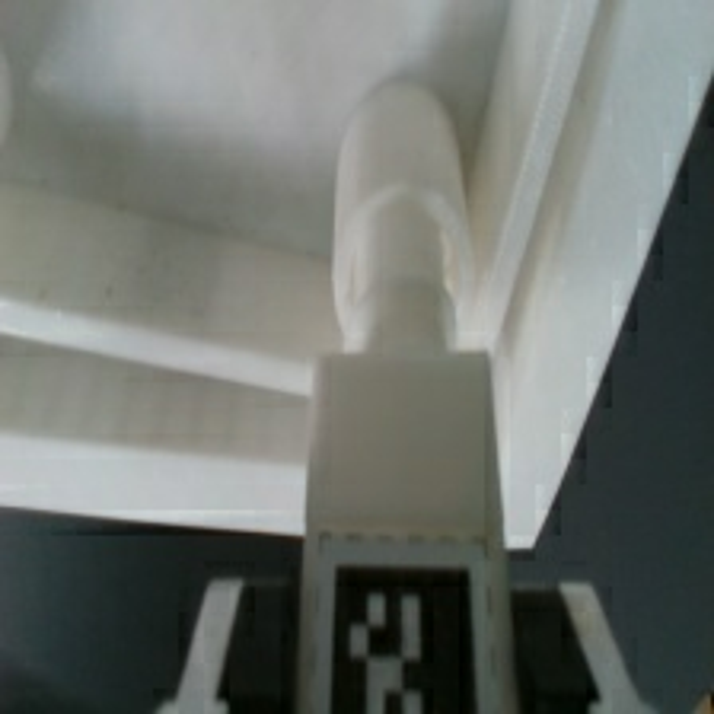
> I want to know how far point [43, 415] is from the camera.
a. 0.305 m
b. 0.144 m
b.
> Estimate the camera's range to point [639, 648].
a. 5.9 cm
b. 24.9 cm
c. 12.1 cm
b.
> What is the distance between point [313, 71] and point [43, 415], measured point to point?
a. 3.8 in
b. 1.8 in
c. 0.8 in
a.
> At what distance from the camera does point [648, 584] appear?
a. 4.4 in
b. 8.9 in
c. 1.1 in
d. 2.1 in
b.
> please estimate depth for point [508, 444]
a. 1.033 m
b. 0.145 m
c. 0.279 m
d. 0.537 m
b.
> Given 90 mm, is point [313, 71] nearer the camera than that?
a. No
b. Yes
a.
